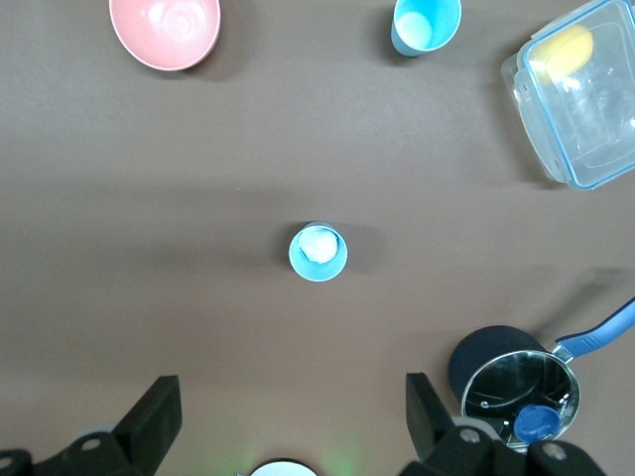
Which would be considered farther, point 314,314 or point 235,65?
point 314,314

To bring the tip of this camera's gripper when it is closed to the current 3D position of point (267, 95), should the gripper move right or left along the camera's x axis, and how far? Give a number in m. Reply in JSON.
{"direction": "left", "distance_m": 0.063}

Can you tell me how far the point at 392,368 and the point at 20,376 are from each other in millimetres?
630

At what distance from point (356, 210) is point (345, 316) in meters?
0.172

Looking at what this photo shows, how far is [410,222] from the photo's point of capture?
1.892 ft

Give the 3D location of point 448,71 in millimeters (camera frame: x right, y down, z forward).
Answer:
(178, -232, 527)

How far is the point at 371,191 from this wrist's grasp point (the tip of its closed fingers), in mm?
432

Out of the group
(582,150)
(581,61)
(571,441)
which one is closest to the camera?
(581,61)

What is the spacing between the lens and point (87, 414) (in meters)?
0.665

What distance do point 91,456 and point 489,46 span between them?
602 millimetres

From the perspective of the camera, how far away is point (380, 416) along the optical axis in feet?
2.153

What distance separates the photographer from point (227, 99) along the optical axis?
1.770 ft

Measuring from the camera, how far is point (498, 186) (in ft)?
1.843

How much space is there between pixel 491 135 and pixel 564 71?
11.0 cm

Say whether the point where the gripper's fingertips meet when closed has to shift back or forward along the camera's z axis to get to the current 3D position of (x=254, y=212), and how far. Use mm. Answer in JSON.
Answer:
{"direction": "forward", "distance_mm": 413}

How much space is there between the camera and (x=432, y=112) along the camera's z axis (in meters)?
0.539

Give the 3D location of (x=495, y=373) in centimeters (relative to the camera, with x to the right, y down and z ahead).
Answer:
(27.5, 20.9, 59.6)

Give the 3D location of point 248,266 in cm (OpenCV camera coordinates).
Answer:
(-11.1, 4.2, 59.7)

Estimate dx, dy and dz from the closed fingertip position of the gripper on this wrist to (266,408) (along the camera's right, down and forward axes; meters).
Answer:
(-0.081, 0.229, 0.492)

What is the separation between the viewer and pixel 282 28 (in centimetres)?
51.7

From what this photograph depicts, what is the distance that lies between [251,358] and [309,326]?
112mm

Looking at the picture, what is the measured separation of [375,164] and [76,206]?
17.88 inches

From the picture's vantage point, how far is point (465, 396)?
55.2cm

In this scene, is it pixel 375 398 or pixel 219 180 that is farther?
pixel 375 398

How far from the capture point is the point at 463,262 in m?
0.589

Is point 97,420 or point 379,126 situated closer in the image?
point 379,126

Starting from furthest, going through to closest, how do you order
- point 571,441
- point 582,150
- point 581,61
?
1. point 571,441
2. point 582,150
3. point 581,61
